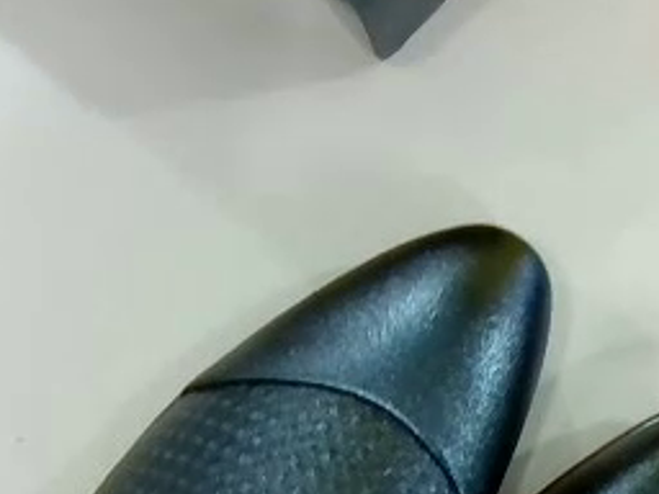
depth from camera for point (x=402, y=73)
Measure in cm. 30
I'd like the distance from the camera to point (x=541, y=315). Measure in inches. 10
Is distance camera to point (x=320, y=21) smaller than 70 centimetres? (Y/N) Y
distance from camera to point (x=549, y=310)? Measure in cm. 25
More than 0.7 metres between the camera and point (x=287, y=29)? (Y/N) N
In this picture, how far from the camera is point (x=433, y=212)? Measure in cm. 28
